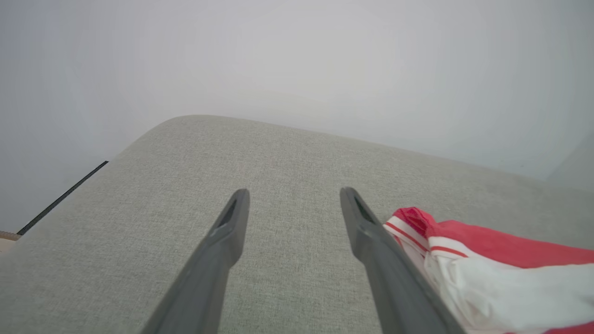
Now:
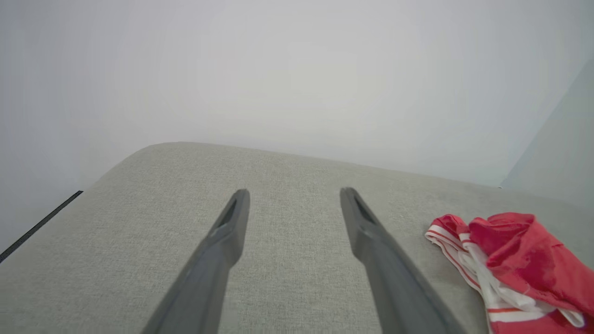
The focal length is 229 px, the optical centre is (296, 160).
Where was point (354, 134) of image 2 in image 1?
[389, 114]
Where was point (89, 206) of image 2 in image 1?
[113, 178]
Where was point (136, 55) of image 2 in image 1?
[160, 20]
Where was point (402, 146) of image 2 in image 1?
[442, 129]
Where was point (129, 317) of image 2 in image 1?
[152, 303]
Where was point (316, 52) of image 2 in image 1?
[355, 18]
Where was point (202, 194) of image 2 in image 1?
[228, 171]
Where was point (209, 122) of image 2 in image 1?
[235, 95]
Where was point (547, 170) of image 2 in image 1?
out of view
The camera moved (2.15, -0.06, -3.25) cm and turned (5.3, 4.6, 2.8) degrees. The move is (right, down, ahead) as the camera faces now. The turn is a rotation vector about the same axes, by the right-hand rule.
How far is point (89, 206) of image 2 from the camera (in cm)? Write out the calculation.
Match in image 1: (113, 178)
Lens distortion: too large to triangulate
Depth by eye ~ 28.2 cm
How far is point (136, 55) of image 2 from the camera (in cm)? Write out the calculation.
Match in image 1: (160, 20)
Lens distortion: small
Corrected for the turn = (160, 20) rotated by (-5.3, -4.6, -2.8) degrees = (135, 48)
Disparity in y = 48 - 55 = -7 px, too small to triangulate
Depth by eye ~ 49.1 cm
